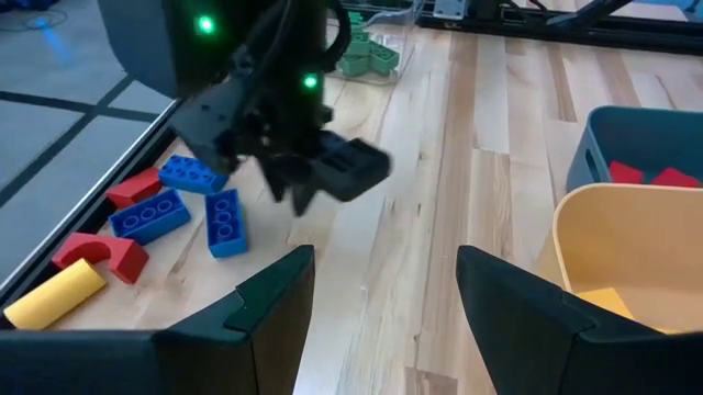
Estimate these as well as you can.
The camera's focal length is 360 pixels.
The camera is separated from pixel (437, 201) by 0.372 metres.
The camera is separated from pixel (66, 176) by 1.537 metres.
The camera is separated from pixel (571, 324) by 0.060 metres.
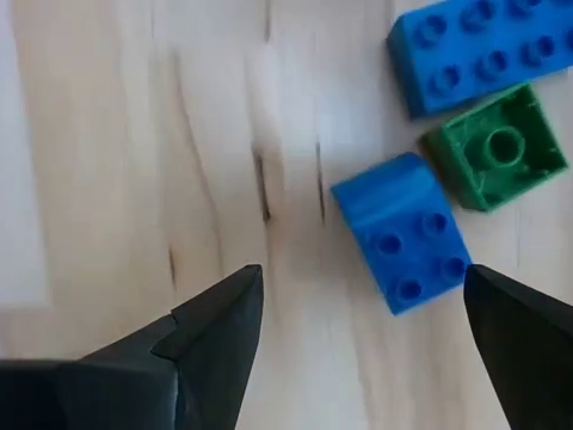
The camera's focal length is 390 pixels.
The camera is separated from pixel (407, 60) by 0.122 metres.
The camera is separated from pixel (6, 117) by 0.140 metres.
The camera is separated from pixel (10, 26) by 0.138 metres.
